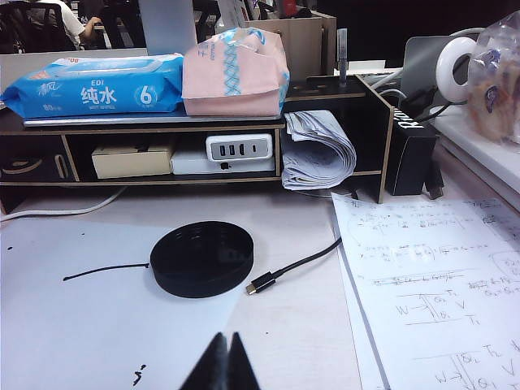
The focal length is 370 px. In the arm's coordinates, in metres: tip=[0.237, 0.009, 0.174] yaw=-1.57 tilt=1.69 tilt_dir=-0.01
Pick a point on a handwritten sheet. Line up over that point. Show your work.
Handwritten sheet: pixel (439, 284)
Spot straight below the gripper: below the image
Offset right in the image: about 0.153 m
Offset up in the image: about 0.199 m
Image right, in the arm's axes = (cos(yaw), sin(yaw)) = (cos(-1.57), sin(-1.57)) = (0.001, -1.000)
Image up, in the arm's axes = (-sin(yaw), cos(yaw)) = (1.000, 0.001)
Move = offset right * image right + offset up * image up = 0.153 * (0.001, -1.000) + 0.199 * (1.000, 0.001) = (0.199, -0.153) m
Goal = tip + move = (0.237, 0.009) + (0.199, -0.153) = (0.436, -0.144) m
Distance to move = sqrt(0.199^2 + (-0.153)^2) = 0.251 m
Lined up to begin with (within 0.02 m)? 0.251 >= 0.02, so no
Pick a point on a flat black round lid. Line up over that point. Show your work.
Flat black round lid: pixel (201, 258)
Spot straight below the gripper: below the image
Offset right in the image: about -0.065 m
Offset up in the image: about 0.234 m
Image right, in the arm's axes = (cos(yaw), sin(yaw)) = (cos(-1.57), sin(-1.57)) = (0.001, -1.000)
Image up, in the arm's axes = (-sin(yaw), cos(yaw)) = (1.000, 0.001)
Move = offset right * image right + offset up * image up = -0.065 * (0.001, -1.000) + 0.234 * (1.000, 0.001) = (0.234, 0.065) m
Goal = tip + move = (0.237, 0.009) + (0.234, 0.065) = (0.471, 0.074) m
Distance to move = sqrt(0.234^2 + 0.065^2) = 0.243 m
Lined up to begin with (within 0.02 m)? 0.243 >= 0.02, so no
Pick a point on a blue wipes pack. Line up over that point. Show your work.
Blue wipes pack: pixel (93, 85)
Spot straight below the gripper: below the image
Offset right in the image: about -0.185 m
Offset up in the image: about 0.346 m
Image right, in the arm's axes = (cos(yaw), sin(yaw)) = (cos(-1.57), sin(-1.57)) = (0.001, -1.000)
Image up, in the arm's axes = (-sin(yaw), cos(yaw)) = (1.000, 0.001)
Move = offset right * image right + offset up * image up = -0.185 * (0.001, -1.000) + 0.346 * (1.000, 0.001) = (0.346, 0.185) m
Goal = tip + move = (0.237, 0.009) + (0.346, 0.185) = (0.583, 0.194) m
Distance to move = sqrt(0.346^2 + 0.185^2) = 0.392 m
Lined up to begin with (within 0.02 m)? 0.392 >= 0.02, so no
